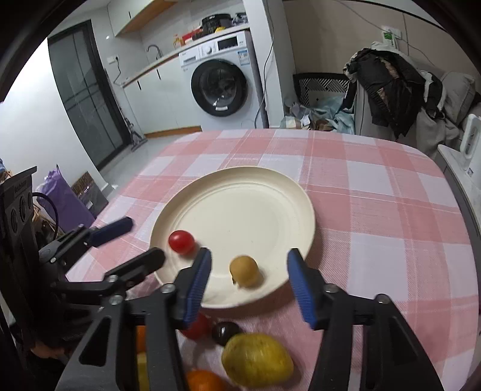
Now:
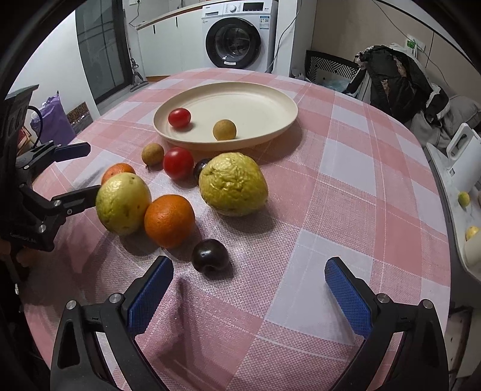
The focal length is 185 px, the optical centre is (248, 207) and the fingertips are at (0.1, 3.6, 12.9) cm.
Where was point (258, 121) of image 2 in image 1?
[271, 230]
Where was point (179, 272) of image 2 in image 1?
out of view
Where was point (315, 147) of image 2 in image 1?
[340, 257]
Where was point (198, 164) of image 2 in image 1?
[216, 326]
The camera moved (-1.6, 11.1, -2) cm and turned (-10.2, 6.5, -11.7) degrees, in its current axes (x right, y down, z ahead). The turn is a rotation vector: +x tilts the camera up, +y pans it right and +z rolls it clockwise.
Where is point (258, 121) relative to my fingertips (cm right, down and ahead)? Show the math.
Match in image 1: (271, 230)
Lens distortion: too large to triangulate
Depth ≈ 23.5 cm
Right of the camera ≈ 1.3 cm
Down from the camera ≈ -11.8 cm
Offset = (right, down, depth) - fingertips = (1.3, -11.8, 23.5) - (0.1, 3.6, 12.9) = (1.2, -15.4, 10.6) cm
Is that point where the fingertips would close? no
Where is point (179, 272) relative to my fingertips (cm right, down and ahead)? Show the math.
Match in image 1: out of view, so can't triangulate
Depth ≈ 12.5 cm
Right of the camera ≈ -5.2 cm
Down from the camera ≈ 4.9 cm
Offset = (right, down, depth) - fingertips = (-5.2, 4.9, 12.5) - (0.1, 3.6, 12.9) = (-5.3, 1.3, -0.4) cm
Is that point where the fingertips would close? no
